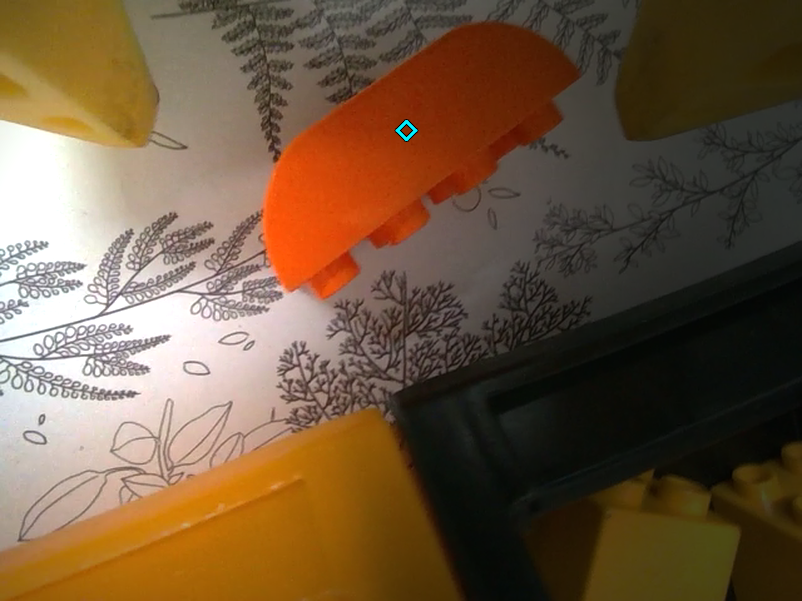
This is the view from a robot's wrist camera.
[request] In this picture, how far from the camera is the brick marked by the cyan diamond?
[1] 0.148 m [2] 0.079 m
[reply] [2]
